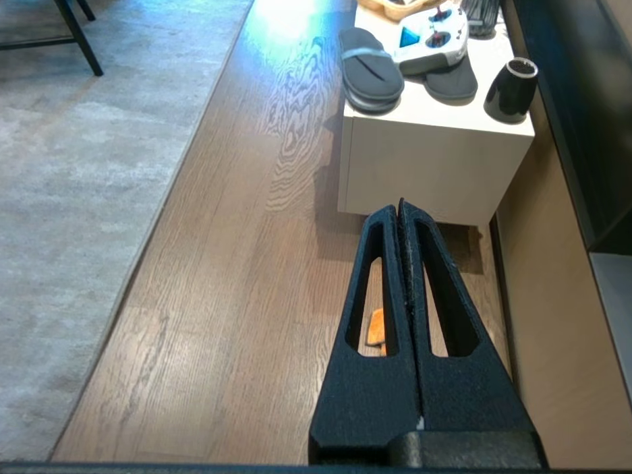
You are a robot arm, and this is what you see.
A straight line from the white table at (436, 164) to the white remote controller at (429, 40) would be 0.26 meters long.
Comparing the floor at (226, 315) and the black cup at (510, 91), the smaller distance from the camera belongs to the black cup.
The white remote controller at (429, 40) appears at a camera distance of 0.89 meters.
